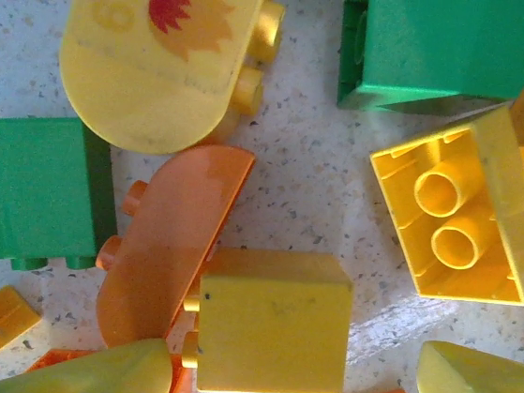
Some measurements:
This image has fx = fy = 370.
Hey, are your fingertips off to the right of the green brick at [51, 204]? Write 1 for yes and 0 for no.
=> 1
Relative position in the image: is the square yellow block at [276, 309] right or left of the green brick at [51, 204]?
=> right
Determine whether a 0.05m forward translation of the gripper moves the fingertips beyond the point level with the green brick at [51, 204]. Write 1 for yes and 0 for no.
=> 1
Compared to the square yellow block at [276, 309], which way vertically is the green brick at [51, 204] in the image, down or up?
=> up
